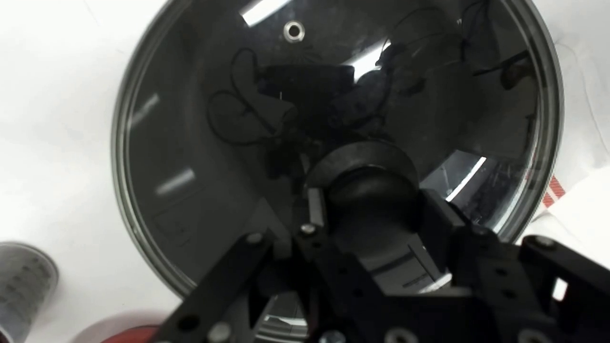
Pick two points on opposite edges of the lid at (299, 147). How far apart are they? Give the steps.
True span ≈ 26.2 cm
Edges: (113, 147), (556, 147)
Apparent span = 556 − 113 = 443 px
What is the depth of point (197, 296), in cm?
9.2
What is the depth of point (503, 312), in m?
0.081
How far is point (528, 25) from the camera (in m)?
0.193
